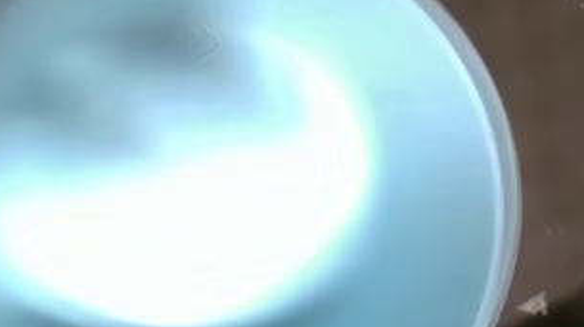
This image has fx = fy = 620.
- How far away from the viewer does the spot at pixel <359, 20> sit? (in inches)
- approximately 6.0 inches
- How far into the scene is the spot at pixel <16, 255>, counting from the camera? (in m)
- approximately 0.145 meters
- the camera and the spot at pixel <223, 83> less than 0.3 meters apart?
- yes
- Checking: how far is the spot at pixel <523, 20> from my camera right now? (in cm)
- approximately 17.4 centimeters
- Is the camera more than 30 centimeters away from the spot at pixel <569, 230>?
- no
